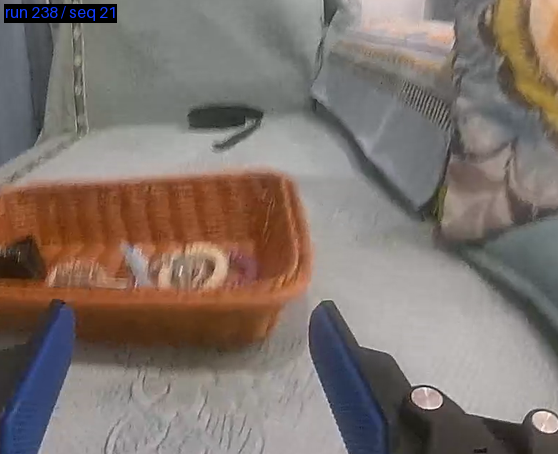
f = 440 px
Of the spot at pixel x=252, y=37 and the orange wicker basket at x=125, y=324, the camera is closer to the orange wicker basket at x=125, y=324.
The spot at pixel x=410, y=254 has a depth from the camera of 17 inches.
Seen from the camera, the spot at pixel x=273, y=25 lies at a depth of 43 inches.
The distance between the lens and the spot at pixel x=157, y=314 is 10 inches.
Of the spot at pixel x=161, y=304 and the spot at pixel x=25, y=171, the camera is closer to the spot at pixel x=161, y=304.
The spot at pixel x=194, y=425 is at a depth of 9 inches.
